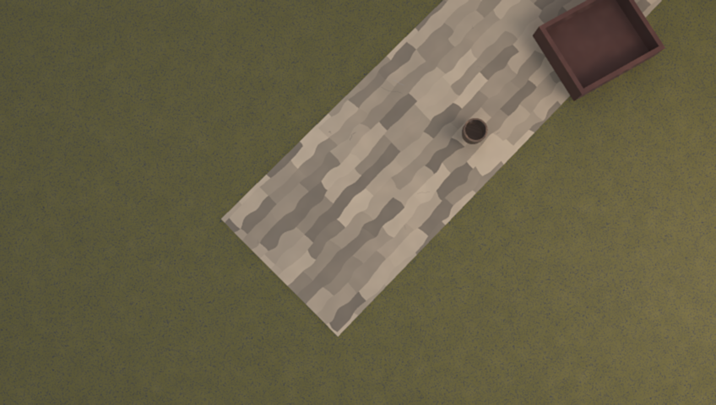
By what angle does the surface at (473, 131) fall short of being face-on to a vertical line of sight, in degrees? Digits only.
0
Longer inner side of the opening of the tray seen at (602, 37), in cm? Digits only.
11.1
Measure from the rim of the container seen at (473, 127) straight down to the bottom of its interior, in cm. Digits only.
1.8
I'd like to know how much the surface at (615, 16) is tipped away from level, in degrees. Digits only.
0
